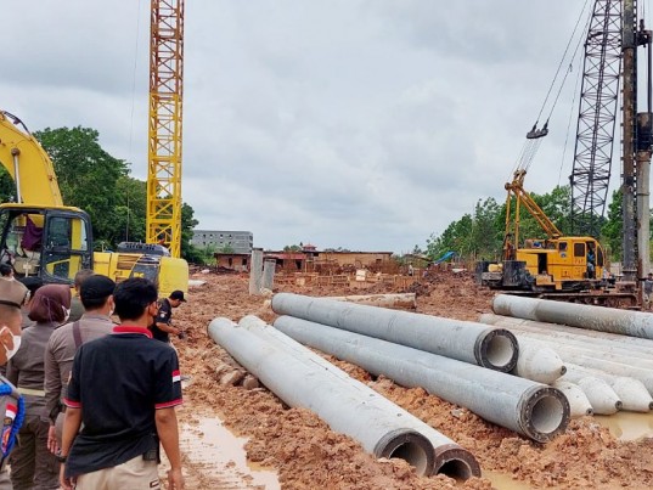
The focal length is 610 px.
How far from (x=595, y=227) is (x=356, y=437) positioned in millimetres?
34456

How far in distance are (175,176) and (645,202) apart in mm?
19765

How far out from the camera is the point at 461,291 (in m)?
26.0

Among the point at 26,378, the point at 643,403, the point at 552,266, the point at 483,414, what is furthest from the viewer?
the point at 552,266

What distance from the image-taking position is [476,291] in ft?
85.2

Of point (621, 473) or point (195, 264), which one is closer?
point (621, 473)

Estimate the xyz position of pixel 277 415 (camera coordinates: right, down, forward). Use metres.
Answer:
(-0.55, 1.94, 6.98)

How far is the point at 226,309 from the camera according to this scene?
17.4 metres

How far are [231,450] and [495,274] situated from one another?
52.0 feet

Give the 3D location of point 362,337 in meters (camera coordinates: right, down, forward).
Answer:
(0.58, 1.48, 9.78)

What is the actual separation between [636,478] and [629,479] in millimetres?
102

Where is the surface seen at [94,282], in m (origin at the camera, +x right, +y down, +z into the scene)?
(-1.46, 0.24, 3.86)

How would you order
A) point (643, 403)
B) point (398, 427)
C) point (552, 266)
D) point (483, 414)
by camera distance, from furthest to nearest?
point (552, 266)
point (643, 403)
point (483, 414)
point (398, 427)

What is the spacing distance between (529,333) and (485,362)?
5.85m

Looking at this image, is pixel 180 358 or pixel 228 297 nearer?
pixel 180 358

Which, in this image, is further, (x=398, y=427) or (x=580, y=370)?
(x=580, y=370)

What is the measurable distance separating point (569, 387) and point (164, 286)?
8.53 m

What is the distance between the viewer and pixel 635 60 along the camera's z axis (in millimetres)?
24245

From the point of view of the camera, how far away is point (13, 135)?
10.9 meters

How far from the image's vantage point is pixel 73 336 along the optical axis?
147 inches

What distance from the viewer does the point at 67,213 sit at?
9.79 meters

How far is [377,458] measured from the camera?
4.93 meters

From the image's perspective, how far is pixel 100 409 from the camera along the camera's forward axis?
9.41 ft
